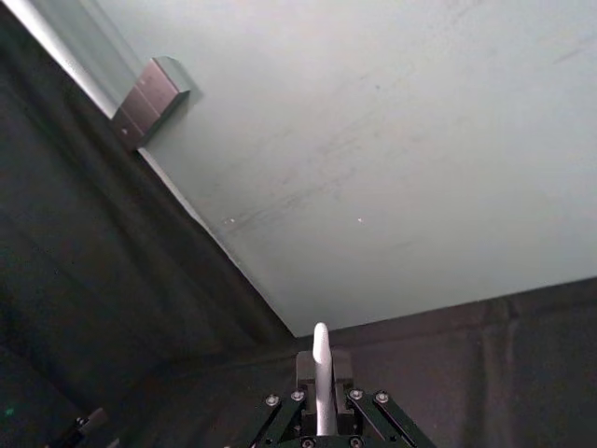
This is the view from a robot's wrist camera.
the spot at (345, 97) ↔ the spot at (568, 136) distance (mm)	356
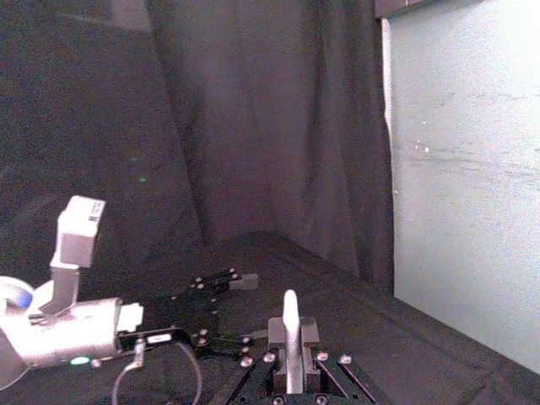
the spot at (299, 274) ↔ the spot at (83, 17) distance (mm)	621
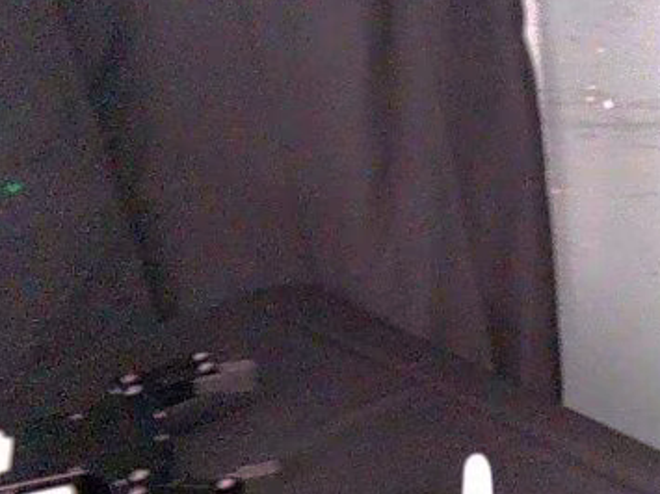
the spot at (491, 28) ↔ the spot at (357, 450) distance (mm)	516
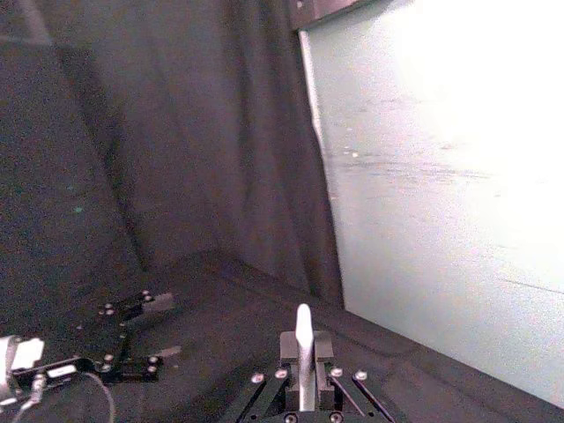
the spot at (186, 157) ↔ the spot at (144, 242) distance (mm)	222
